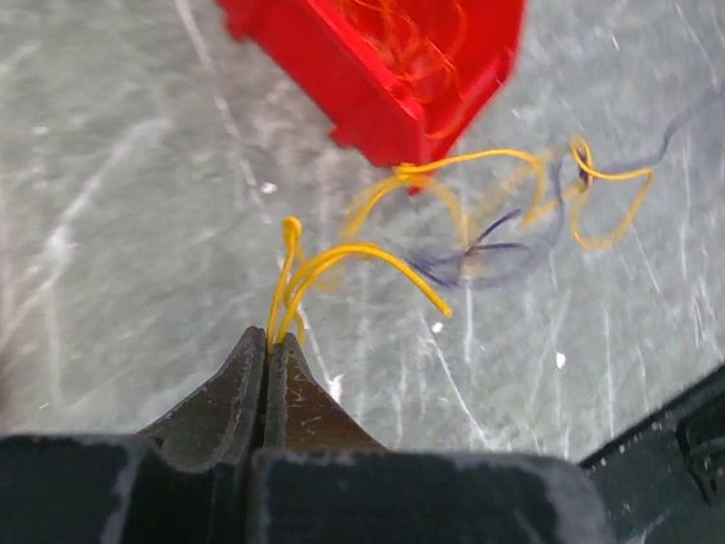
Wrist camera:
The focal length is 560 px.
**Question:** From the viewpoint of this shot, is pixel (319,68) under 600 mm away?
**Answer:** yes

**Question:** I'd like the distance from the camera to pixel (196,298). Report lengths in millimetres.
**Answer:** Close to 305 mm.

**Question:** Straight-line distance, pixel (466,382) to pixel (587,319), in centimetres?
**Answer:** It comes to 11.7 cm.

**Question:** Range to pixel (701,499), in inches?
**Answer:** 18.3 in, roughly.

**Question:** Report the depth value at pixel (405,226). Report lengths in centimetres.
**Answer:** 37.2 cm.

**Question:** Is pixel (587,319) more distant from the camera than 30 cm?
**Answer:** yes

